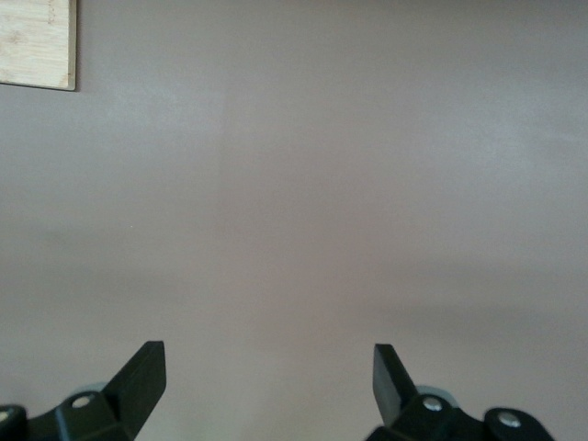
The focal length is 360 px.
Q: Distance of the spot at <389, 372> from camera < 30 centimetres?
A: Yes
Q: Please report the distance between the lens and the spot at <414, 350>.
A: About 58.9 centimetres.
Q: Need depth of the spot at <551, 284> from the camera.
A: It's 56.1 centimetres away.
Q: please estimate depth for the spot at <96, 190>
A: About 57.6 centimetres from the camera.
